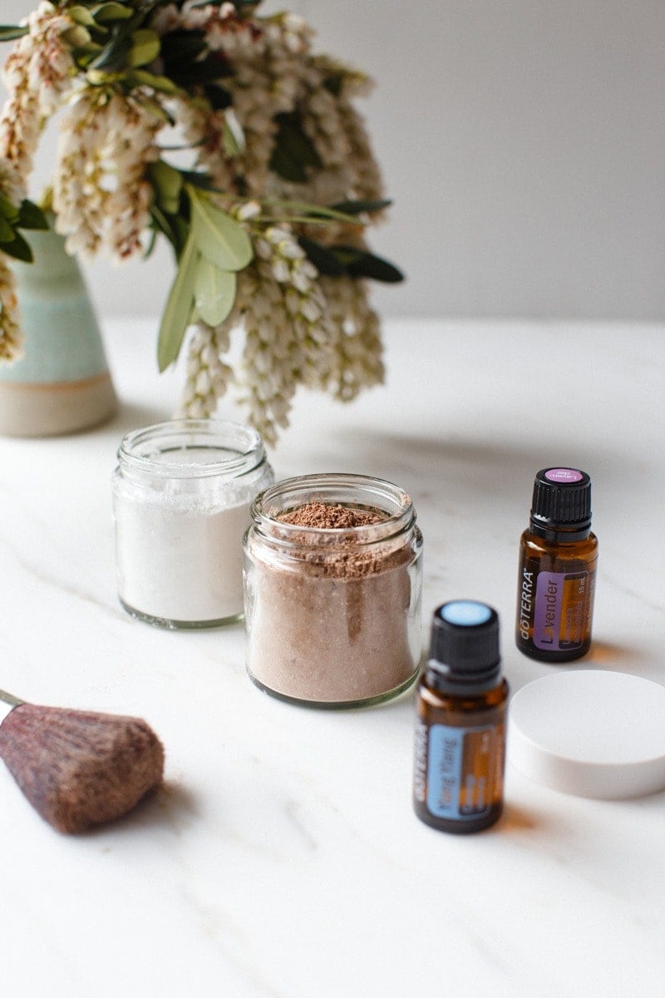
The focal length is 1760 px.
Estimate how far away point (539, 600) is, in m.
0.653
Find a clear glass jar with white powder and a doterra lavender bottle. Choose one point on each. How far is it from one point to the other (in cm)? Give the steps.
Clear glass jar with white powder: pixel (184, 519), depth ≈ 66.5 cm
Doterra lavender bottle: pixel (558, 568), depth ≈ 64.4 cm
Gap in the image plane ≈ 14.0 cm
Depth gap = 66.5 - 64.4 = 2.1 cm
Total distance = √(gap in the image plane² + depth gap²) = √(14.0² + 2.1²) = 14.2 cm
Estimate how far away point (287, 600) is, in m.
0.614
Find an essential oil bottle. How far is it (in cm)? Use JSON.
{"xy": [461, 722], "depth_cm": 54.7}
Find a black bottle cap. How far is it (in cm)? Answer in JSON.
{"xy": [465, 647], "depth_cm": 54.0}
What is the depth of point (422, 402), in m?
0.943
